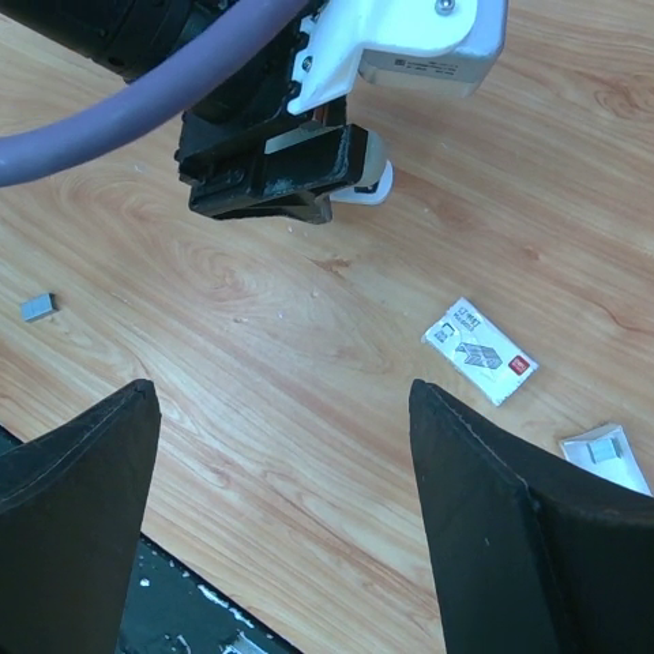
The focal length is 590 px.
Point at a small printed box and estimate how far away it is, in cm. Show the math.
Position in the image: (463, 334)
Edge pixels: (442, 317), (518, 386)
Size in the image = sqrt((518 - 442)**2 + (386 - 317)**2) = 103 px
Actual size ~ 5.2 cm
Depth = focal length * actual size / size in the image = 590 * 5.2 / 103 = 29.8 cm
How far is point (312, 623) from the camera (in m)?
0.333
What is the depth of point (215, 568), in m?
0.351
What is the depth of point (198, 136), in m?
0.254
